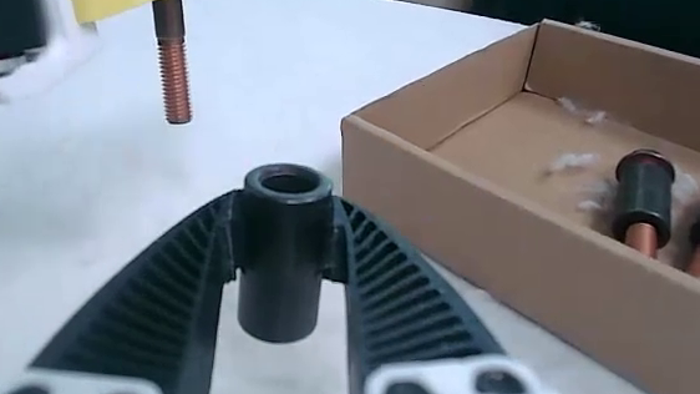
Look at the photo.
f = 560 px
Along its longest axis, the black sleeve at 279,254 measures 40 mm.
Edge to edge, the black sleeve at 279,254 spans 21 mm.
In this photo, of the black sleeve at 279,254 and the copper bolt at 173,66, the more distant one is the copper bolt.
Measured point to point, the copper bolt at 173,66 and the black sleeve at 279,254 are 94 mm apart.
